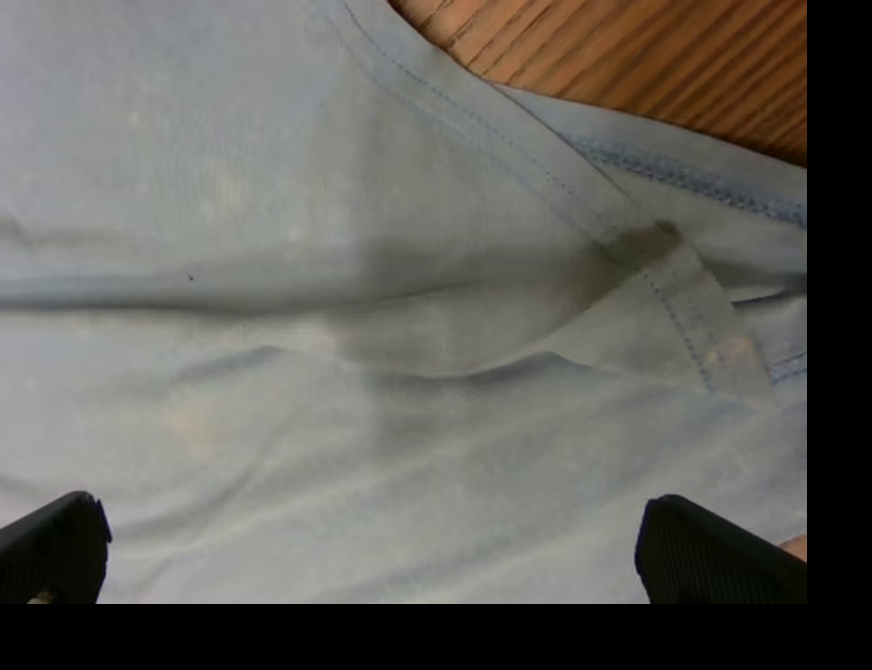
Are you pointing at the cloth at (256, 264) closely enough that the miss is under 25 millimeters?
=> No.
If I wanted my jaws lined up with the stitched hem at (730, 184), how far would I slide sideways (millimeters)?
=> Right: 97 millimeters.
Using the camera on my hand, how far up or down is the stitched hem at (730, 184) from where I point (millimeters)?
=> Up: 40 millimeters.
